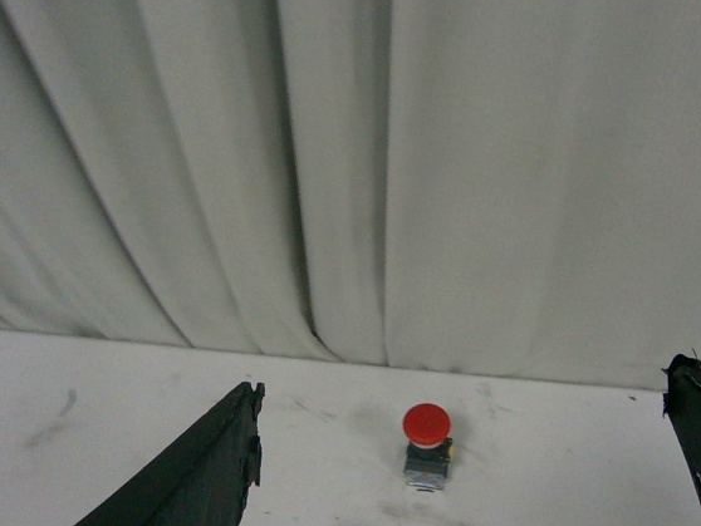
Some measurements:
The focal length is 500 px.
<question>Measured only along the gripper's pointing direction, how far away from the fingertips is the red button (inches)? Digits only.</question>
<answer>7.9</answer>
